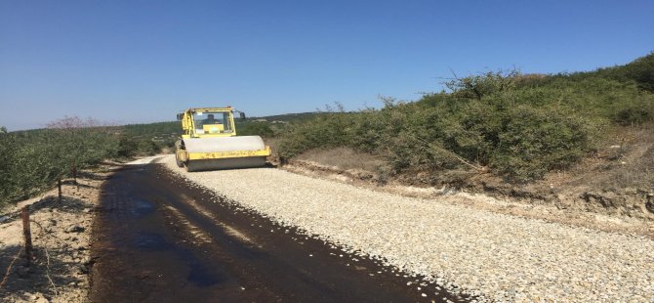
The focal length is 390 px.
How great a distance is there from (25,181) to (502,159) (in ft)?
38.0

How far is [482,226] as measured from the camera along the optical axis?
8477 millimetres

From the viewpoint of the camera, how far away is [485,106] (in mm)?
12562

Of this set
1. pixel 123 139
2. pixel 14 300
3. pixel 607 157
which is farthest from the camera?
pixel 123 139

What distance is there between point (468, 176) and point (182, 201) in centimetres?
897

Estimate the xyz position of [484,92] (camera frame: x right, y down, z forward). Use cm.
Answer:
(576, -216, 1432)

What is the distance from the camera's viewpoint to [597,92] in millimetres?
15703

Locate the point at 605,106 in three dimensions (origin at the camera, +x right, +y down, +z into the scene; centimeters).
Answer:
(979, -159, 1377)

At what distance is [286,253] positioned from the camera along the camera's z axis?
7.25 metres

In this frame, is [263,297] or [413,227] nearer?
[263,297]

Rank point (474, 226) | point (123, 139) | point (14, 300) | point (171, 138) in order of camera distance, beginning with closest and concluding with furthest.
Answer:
point (14, 300)
point (474, 226)
point (123, 139)
point (171, 138)

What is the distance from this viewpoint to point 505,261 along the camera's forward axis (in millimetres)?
6336

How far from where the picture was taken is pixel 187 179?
17828mm

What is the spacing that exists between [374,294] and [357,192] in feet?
25.8

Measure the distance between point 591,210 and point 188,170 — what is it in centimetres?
1711

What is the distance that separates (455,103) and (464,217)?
21.9ft

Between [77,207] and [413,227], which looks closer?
[413,227]

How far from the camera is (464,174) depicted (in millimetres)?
11859

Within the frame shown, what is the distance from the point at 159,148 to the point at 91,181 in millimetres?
38946

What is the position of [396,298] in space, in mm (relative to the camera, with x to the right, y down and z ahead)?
(960, 2021, 5391)

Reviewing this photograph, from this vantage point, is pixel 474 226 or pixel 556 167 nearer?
pixel 474 226

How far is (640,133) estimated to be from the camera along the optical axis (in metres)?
11.1

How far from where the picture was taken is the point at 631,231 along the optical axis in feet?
25.4
